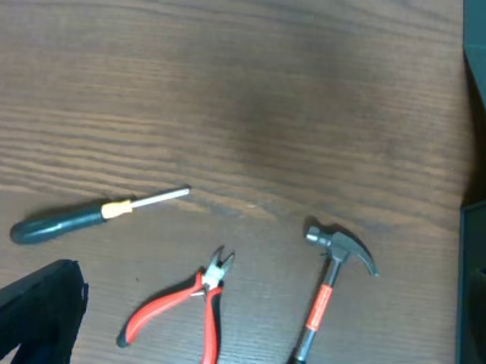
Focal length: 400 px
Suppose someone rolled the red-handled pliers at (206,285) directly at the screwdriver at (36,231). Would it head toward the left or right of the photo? left
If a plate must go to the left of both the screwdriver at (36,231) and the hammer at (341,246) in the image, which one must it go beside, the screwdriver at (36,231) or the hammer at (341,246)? the screwdriver
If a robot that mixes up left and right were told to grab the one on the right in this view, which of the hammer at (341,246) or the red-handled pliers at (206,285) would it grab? the red-handled pliers
